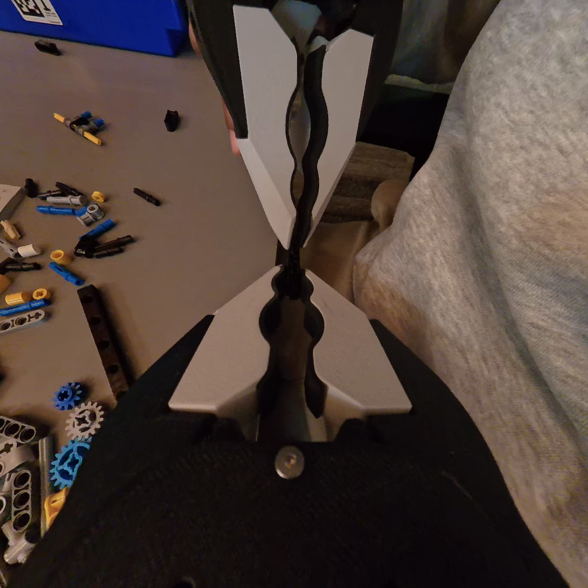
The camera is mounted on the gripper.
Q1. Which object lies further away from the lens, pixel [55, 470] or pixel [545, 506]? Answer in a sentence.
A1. My answer is pixel [55, 470].

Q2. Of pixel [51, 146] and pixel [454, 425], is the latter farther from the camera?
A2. no

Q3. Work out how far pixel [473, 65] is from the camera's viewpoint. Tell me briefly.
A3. Approximately 13 centimeters.

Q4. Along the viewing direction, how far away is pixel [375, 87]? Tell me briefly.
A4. 12 centimeters or so.

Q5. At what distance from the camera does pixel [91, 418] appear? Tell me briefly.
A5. 13 centimeters from the camera.

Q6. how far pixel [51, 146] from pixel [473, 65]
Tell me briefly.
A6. Roughly 31 centimeters.

